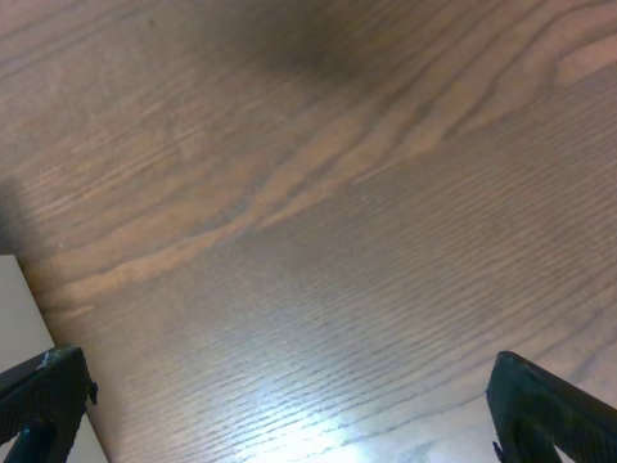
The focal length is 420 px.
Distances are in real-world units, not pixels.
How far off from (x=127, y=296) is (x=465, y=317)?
0.243 metres

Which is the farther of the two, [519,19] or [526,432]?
[519,19]

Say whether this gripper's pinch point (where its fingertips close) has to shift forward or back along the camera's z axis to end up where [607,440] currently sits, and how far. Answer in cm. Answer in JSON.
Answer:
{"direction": "back", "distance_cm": 3.0}

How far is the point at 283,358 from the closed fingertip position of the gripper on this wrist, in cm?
21.0

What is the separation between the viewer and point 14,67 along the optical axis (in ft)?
1.032

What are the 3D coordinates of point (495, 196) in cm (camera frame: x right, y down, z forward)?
(12.5, -2.4, 28.8)

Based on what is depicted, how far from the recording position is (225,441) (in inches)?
11.78

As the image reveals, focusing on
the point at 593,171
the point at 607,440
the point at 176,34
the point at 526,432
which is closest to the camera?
the point at 607,440

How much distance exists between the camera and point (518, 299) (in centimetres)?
28.6

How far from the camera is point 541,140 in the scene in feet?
0.938

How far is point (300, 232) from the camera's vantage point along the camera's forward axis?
0.297m

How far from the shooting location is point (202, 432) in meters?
0.301

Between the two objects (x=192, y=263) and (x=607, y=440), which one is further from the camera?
(x=192, y=263)

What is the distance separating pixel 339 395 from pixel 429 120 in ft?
0.659

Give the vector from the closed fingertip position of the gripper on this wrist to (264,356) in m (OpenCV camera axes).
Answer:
(-0.026, 0.055, 0.203)

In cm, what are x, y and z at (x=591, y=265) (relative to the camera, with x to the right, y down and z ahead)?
(18.5, 2.2, 28.3)

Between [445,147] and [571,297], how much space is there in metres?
0.129

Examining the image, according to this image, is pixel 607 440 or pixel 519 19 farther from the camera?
pixel 519 19

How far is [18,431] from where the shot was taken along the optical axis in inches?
2.80

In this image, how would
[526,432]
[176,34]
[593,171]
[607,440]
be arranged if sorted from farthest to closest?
[176,34], [593,171], [526,432], [607,440]

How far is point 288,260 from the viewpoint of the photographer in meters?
0.297

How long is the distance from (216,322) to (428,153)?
7.53 inches

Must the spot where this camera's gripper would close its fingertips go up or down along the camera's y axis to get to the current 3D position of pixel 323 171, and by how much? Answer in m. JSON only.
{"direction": "up", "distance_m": 0.077}

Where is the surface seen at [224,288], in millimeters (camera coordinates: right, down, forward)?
(-61, 42, 300)

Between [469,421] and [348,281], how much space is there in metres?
0.124

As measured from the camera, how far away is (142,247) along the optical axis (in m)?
0.305

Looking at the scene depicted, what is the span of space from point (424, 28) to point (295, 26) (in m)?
0.091
